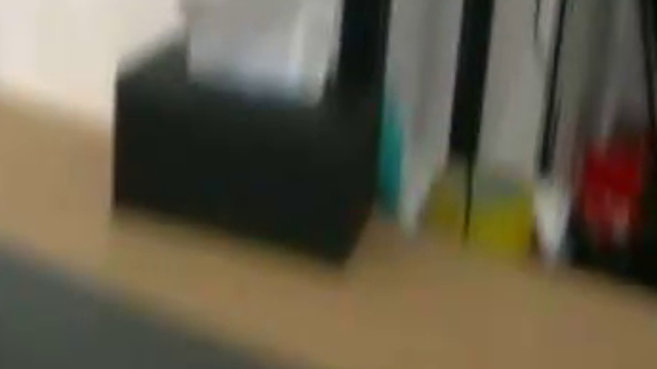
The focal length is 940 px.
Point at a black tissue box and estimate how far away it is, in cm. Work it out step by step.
Pixel: (227, 158)
Edges: (117, 115), (375, 181)
Size in pixels = sqrt((375 - 117)^2 + (181 - 115)^2) = 266 px
True size: about 21.4 cm
Distance = focal length * true size / size in pixels = 940 * 21.4 / 266 = 75.6 cm
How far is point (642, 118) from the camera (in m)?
2.755
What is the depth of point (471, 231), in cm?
104.8
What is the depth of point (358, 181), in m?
0.734
